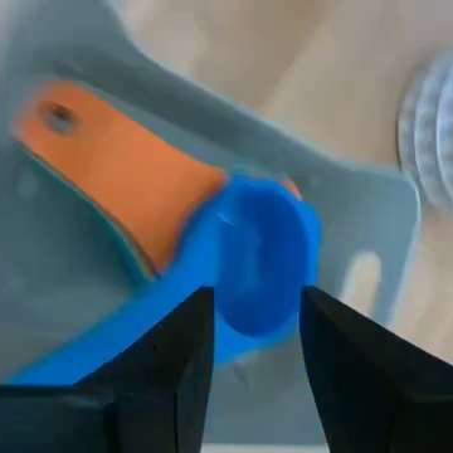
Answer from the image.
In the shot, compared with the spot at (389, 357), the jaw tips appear higher.
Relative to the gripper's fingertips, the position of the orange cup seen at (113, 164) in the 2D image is higher.
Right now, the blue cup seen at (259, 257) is 0.056 meters from the gripper tips.
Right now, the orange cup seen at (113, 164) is 0.074 meters from the gripper tips.
